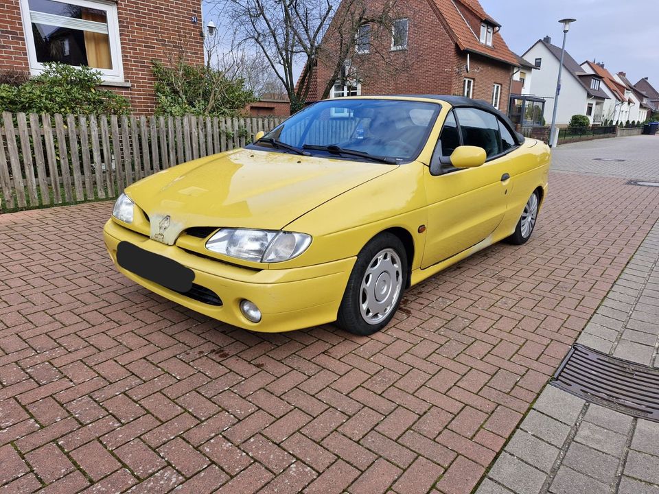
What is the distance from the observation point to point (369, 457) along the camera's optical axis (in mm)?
2232

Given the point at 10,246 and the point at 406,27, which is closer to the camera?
the point at 10,246

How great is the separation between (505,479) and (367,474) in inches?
24.4

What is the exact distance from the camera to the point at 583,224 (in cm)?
691

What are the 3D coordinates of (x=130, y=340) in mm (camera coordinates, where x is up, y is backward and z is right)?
(-622, -3158, -1319)

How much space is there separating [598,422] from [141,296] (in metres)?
3.29

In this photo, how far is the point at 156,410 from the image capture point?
248 centimetres

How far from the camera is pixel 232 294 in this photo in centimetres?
271

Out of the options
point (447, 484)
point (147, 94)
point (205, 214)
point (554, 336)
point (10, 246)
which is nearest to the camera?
point (447, 484)

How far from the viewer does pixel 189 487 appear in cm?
201

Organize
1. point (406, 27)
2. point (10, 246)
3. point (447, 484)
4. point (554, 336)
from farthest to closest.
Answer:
1. point (406, 27)
2. point (10, 246)
3. point (554, 336)
4. point (447, 484)

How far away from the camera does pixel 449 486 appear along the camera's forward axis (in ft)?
6.84

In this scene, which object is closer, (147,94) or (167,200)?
(167,200)

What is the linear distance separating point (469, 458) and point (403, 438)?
0.32 m

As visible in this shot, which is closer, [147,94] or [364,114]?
[364,114]

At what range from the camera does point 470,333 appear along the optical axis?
3.47 metres

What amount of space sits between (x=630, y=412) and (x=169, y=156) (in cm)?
710

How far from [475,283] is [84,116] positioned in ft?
19.0

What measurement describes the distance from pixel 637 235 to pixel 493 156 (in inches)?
127

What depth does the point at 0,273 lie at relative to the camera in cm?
421

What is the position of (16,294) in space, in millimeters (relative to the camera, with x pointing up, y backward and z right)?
(-379, -3779, -2483)

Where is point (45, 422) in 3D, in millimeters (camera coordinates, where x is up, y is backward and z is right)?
(-870, -2352, -1402)

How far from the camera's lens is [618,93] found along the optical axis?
60594 mm
